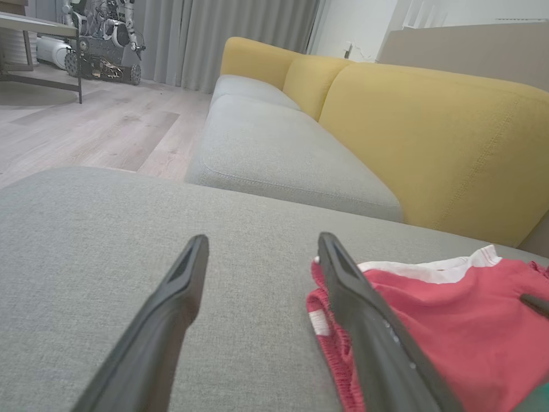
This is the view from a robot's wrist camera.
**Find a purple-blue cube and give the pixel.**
I can't answer that: there isn't a purple-blue cube in the photo.

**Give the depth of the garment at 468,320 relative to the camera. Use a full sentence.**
The range from the camera to the garment at 468,320 is 261 millimetres.

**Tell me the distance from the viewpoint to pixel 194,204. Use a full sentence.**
The z-distance from the camera to pixel 194,204 is 387 millimetres.

